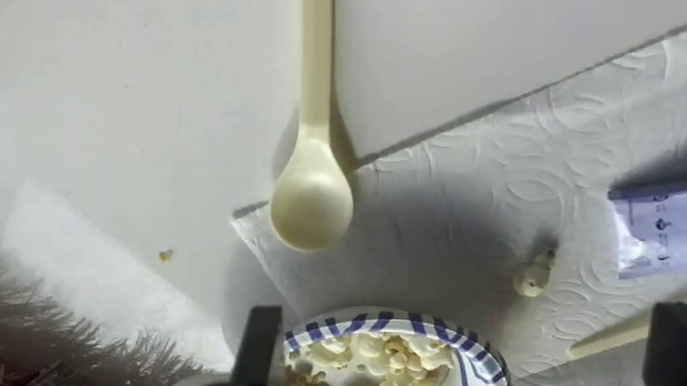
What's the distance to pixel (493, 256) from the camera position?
322 millimeters
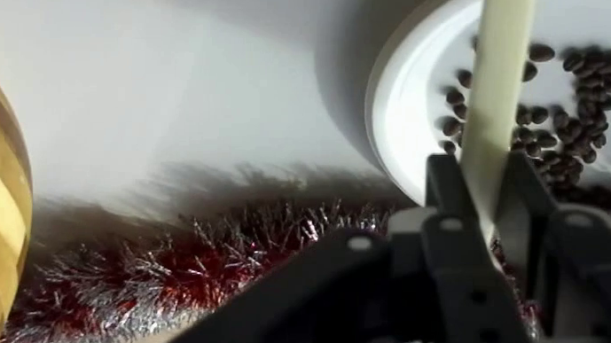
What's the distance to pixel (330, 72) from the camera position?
346 millimeters
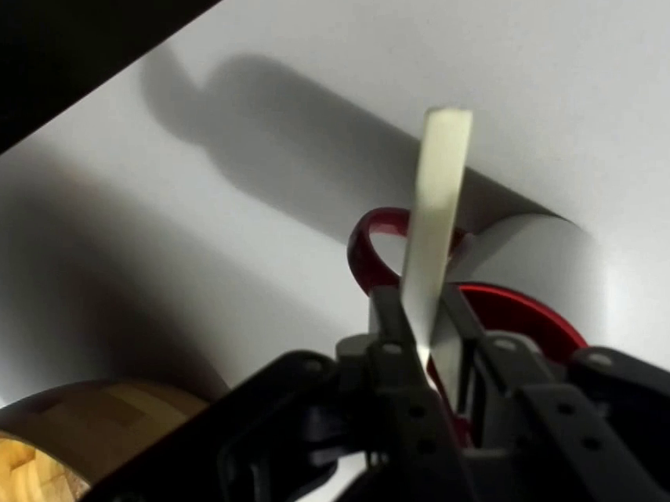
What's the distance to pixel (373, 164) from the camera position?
331 millimeters
